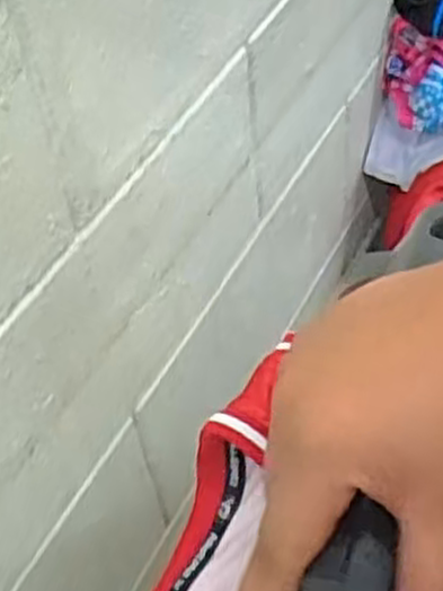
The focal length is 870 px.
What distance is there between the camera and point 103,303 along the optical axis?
1.869ft

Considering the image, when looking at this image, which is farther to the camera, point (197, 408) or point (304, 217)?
point (304, 217)

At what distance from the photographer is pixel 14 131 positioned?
1.419ft

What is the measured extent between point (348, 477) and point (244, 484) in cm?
21.7

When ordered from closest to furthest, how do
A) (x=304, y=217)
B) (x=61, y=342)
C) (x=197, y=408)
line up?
(x=61, y=342) → (x=197, y=408) → (x=304, y=217)

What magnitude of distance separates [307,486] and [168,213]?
368 mm

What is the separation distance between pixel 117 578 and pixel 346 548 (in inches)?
20.14

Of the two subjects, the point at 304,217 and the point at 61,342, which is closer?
the point at 61,342

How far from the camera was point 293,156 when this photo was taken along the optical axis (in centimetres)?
81.9

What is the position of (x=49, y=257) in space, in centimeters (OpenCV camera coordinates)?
(-9.8, -2.2, 49.9)

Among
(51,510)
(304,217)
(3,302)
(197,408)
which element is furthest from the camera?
(304,217)

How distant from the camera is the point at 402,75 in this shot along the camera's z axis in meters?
0.950

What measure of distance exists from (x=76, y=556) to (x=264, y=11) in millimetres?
437

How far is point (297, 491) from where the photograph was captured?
282 millimetres

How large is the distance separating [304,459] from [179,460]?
1.653 ft

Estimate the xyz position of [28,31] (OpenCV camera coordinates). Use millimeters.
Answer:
(-93, -128, 410)

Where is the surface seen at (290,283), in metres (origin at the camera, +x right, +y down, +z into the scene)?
(0.075, -0.014, 0.952)

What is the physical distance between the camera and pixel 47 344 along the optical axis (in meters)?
0.535

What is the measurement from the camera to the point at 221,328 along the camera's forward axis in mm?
781

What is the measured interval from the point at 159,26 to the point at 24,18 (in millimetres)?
121

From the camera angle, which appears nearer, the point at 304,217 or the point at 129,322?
the point at 129,322

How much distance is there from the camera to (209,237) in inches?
27.98

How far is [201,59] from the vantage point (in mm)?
575
